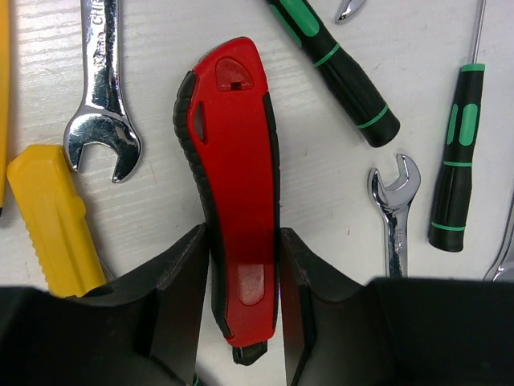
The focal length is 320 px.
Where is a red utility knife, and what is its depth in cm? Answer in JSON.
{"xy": [223, 120], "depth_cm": 11.7}
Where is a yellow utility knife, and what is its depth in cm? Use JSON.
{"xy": [52, 209], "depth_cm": 12.1}
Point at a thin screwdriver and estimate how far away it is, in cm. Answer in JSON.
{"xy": [452, 196], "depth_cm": 16.6}
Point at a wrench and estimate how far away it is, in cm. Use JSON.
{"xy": [100, 121], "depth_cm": 12.2}
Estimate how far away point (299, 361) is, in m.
0.077
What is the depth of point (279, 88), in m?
0.138
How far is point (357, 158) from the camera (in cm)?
15.8
